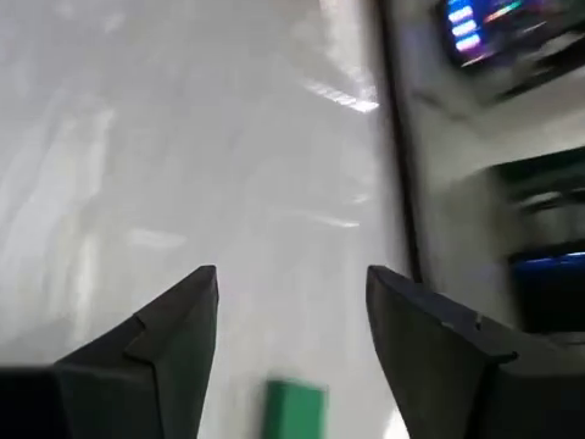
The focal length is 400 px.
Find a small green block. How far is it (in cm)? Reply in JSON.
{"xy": [293, 404], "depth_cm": 19.9}
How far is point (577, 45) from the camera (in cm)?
271.4
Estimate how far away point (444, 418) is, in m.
0.071
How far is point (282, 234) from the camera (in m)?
0.245
